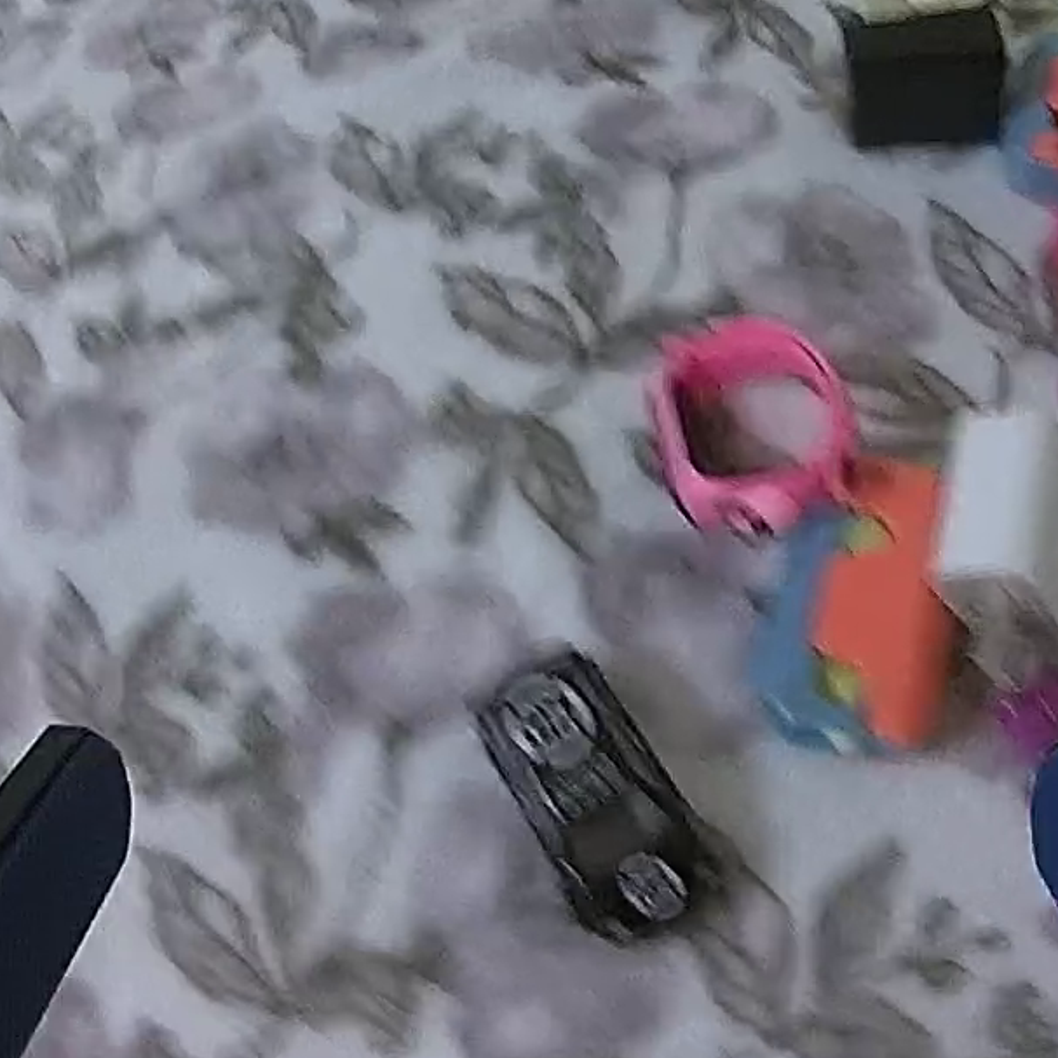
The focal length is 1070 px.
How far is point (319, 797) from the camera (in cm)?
25.8
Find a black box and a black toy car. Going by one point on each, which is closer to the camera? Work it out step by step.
Black box: at (921, 75), depth: about 30.7 cm
Black toy car: at (602, 816), depth: about 22.2 cm
Depths: 22.2 < 30.7
Answer: black toy car
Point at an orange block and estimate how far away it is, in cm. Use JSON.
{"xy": [886, 630], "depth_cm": 23.5}
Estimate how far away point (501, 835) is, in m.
0.25
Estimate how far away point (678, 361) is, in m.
0.29
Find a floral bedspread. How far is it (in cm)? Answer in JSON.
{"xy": [232, 210], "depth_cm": 37.6}
